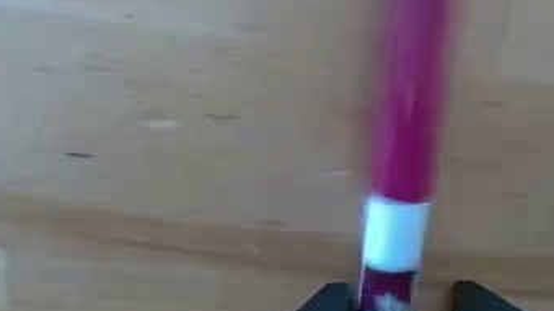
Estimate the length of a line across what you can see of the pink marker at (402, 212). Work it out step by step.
Real span ~ 1.2 cm
Opposite edges: (365, 208), (427, 215)
Span in pixels = sqrt((427 - 365)**2 + (215 - 208)**2) = 62 px
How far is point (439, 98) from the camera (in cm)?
9.9
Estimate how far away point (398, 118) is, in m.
0.10
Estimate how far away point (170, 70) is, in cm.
9.5
